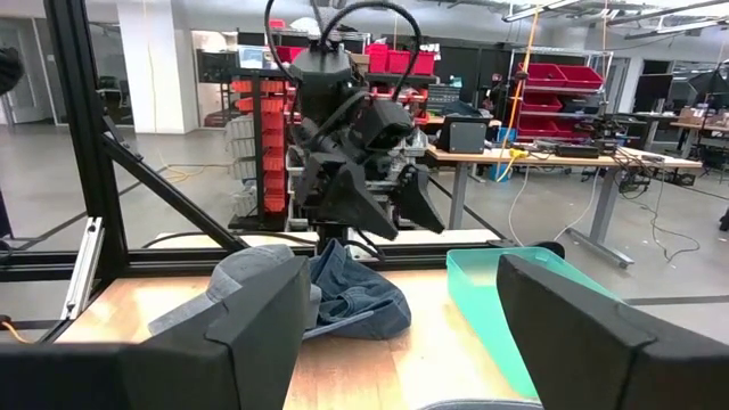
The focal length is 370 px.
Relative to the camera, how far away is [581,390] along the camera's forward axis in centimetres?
7.0

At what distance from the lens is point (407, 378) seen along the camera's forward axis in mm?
425

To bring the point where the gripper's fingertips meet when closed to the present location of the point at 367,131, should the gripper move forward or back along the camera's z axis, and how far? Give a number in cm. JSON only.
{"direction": "forward", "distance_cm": 28.1}

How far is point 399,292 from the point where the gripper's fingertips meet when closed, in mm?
469

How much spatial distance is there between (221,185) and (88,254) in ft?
11.786

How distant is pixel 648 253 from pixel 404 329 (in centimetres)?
312.9

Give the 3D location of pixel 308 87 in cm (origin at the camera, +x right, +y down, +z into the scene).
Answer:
(-6.1, -12.6, 38.6)

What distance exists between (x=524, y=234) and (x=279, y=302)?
3.242m

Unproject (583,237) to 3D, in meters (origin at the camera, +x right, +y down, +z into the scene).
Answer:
(1.741, 0.239, 2.929)

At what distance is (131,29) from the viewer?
16.478 feet

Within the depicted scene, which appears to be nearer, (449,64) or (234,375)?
(234,375)

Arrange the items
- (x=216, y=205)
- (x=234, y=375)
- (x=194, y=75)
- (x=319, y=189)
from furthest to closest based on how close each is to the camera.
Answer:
(x=194, y=75) > (x=216, y=205) > (x=319, y=189) > (x=234, y=375)

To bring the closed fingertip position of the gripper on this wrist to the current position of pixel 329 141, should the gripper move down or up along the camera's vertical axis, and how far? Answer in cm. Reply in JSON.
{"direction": "up", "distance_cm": 9.3}

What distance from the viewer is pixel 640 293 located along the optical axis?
225.1 centimetres

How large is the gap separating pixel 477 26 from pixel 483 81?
0.872 metres

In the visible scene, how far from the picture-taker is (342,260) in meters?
0.588

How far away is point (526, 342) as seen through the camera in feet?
0.292

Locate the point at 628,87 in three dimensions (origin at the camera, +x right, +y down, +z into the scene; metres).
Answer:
(3.582, -1.646, 4.990)

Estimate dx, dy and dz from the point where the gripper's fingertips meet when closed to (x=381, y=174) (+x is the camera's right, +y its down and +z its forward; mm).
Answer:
(6, -55, 302)

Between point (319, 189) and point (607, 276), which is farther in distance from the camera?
point (607, 276)

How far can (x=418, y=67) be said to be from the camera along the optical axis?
215.4 centimetres

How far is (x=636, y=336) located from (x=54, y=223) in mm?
3741

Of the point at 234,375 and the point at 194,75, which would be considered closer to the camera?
the point at 234,375

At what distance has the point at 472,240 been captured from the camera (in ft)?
2.622

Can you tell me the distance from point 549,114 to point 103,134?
5.022 metres

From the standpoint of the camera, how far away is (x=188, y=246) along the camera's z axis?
69.6 cm

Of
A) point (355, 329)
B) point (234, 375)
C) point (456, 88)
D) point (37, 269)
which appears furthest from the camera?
point (456, 88)
